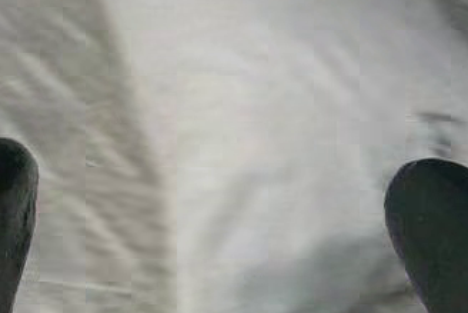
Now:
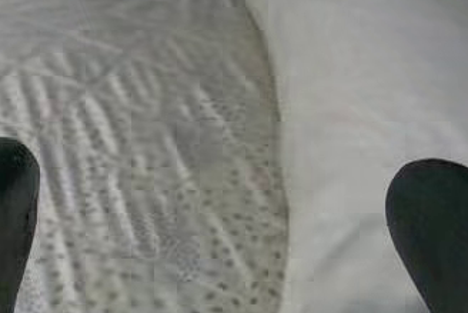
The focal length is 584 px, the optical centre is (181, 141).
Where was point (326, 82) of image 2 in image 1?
[167, 27]
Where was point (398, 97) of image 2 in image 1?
[248, 31]
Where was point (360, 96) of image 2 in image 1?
[208, 37]
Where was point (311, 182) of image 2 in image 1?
[177, 147]
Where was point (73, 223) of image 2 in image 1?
out of view
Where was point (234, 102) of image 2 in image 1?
[73, 62]
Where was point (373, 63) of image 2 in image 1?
out of view
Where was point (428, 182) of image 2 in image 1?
on the gripper
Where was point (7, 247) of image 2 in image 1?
on the gripper
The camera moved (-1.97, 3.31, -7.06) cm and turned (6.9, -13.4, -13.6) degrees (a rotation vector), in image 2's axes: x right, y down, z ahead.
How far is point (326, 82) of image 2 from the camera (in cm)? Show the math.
Match in image 1: (167, 27)
Lens distortion: small
Corrected for the turn = (167, 27) rotated by (-6.9, 13.4, 13.6) degrees = (323, 113)
Shift in y = 113 - 82 = 31 px
Pixels from centre = 113 - 141 = -28 px
Depth = (focal length * move down - pixels from centre * move ahead) / shift = (584 * 3.31 - (-28) * (-7.06)) / 31 = (1933.04 - 197.68) / 31 = 1735.36 / 31 = 56.0 cm
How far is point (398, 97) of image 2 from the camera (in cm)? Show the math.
Match in image 1: (248, 31)
Lens distortion: small
Corrected for the turn = (248, 31) rotated by (-6.9, 13.4, 13.6) degrees = (407, 134)
Shift in y = 134 - 97 = 37 px
Pixels from centre = 134 - 141 = -7 px
Depth = (focal length * move down - pixels from centre * move ahead) / shift = (584 * 3.31 - (-7) * (-7.06)) / 37 = (1933.04 - 49.42) / 37 = 1883.62 / 37 = 50.9 cm
